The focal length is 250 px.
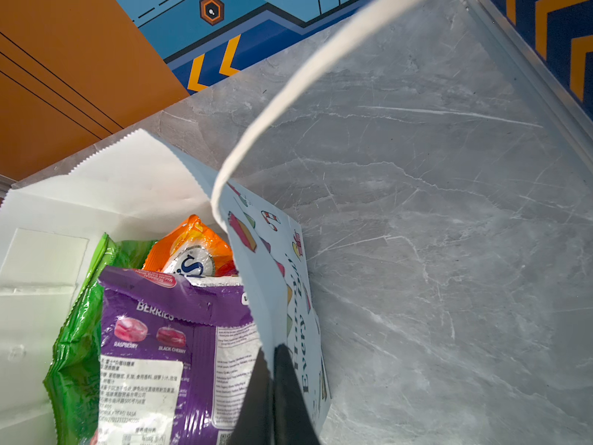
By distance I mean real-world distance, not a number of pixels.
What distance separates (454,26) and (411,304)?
418 millimetres

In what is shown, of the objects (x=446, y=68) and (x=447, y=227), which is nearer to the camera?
(x=447, y=227)

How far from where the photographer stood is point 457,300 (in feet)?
1.034

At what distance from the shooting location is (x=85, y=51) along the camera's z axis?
42.7cm

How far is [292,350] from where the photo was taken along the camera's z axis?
0.441ft

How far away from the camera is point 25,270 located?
161 millimetres

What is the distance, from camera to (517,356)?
28.9 cm

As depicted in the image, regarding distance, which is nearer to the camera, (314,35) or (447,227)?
(447,227)

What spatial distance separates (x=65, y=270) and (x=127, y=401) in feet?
0.383

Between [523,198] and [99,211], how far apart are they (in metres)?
0.453

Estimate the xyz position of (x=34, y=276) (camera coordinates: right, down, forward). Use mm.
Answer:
(-192, 37, 166)

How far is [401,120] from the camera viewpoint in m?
0.398

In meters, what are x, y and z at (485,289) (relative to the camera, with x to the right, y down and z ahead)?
(0.214, 0.071, 0.312)

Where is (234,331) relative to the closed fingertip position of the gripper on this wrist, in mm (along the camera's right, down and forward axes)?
(-31, 18, 65)

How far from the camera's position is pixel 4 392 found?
0.151 m

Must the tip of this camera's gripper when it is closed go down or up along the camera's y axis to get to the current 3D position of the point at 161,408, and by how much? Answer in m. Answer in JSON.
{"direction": "down", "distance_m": 0.049}

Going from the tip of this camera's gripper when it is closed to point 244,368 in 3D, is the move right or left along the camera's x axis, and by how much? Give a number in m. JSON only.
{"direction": "left", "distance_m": 0.022}

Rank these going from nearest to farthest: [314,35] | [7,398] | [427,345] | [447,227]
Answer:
1. [7,398]
2. [427,345]
3. [447,227]
4. [314,35]

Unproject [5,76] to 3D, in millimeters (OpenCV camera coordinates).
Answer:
(-566, -265, 423)

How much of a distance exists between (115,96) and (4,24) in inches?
7.11

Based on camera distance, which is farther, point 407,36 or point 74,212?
point 407,36

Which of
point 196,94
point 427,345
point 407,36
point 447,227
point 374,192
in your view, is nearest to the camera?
point 427,345

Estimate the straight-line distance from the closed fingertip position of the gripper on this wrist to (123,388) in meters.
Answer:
0.099

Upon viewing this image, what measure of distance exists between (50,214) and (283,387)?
0.663 feet

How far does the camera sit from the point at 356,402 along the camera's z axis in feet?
1.009

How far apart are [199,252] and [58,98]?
58.4 cm

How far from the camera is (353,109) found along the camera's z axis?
1.393 feet
